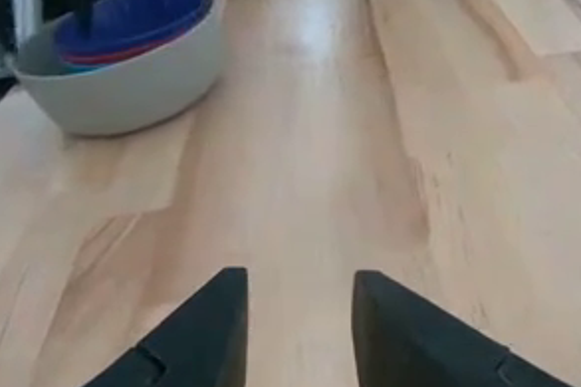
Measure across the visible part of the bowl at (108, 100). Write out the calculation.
Physical size ≈ 14.9 cm
Opposite edges: (20, 83), (225, 62)
Apparent size = √((225 - 20)² + (83 - 62)²) = 206 px
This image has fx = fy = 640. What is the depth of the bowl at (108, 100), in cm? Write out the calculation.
Depth = focal length × physical size / apparent size = 640 × 14.9 / 206 = 46.3 cm
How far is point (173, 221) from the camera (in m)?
0.36
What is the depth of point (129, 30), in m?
0.52
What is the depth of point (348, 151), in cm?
38.0
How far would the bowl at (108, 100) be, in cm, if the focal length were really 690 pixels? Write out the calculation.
Depth = focal length × physical size / apparent size = 690 × 14.9 / 206 = 49.9 cm
